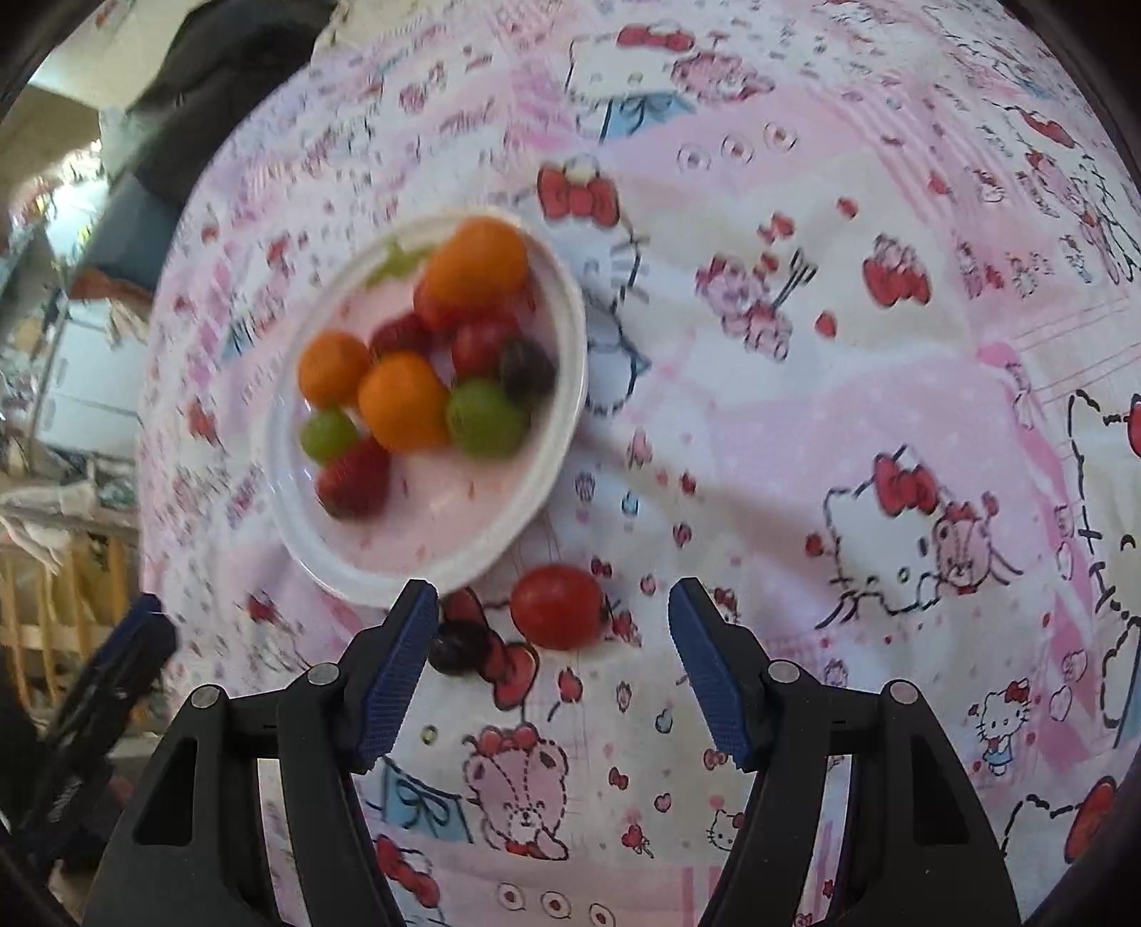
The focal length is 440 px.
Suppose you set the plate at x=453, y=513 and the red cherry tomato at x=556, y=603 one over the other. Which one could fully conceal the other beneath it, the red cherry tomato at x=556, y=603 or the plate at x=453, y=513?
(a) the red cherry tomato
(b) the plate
b

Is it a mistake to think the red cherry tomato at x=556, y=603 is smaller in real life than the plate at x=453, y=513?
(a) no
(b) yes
a

